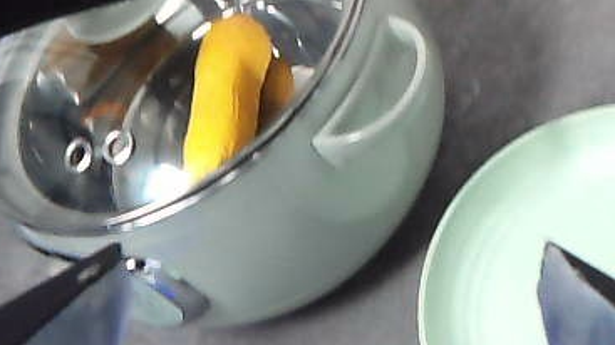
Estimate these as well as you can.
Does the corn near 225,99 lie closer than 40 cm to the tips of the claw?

Yes.

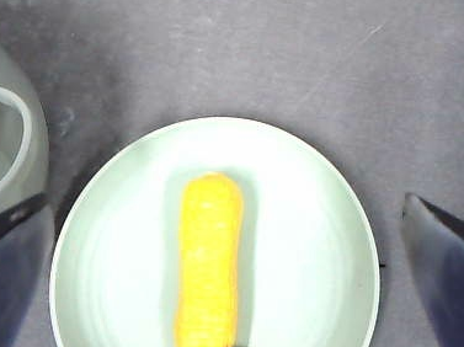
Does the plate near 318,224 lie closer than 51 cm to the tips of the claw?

Yes.

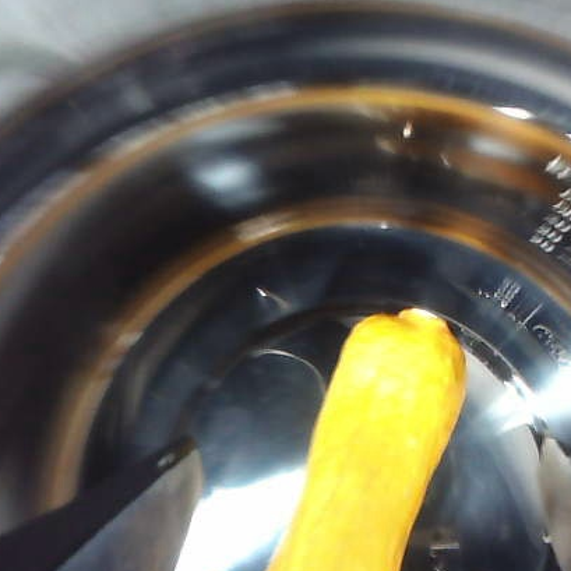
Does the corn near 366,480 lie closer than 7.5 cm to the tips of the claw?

Yes.

